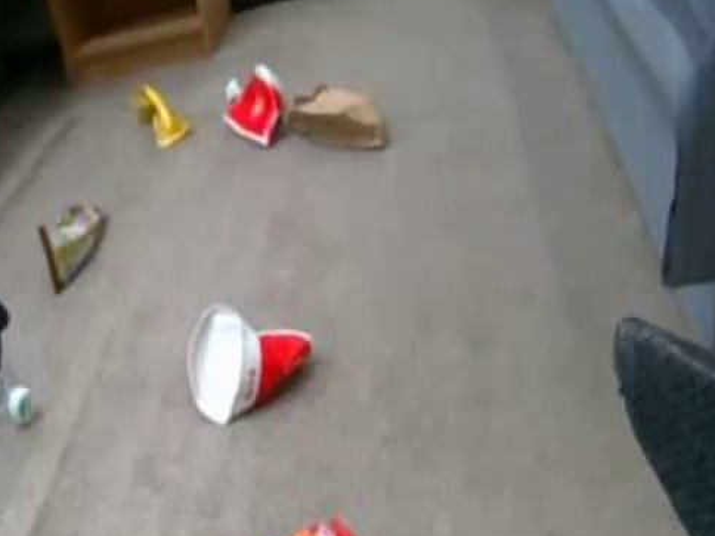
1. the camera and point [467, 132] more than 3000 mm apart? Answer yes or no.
no
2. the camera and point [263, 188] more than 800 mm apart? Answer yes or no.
yes
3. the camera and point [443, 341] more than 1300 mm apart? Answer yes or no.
no
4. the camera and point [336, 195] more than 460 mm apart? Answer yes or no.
yes
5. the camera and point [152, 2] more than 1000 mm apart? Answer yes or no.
yes
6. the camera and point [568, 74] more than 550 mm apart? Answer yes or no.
yes
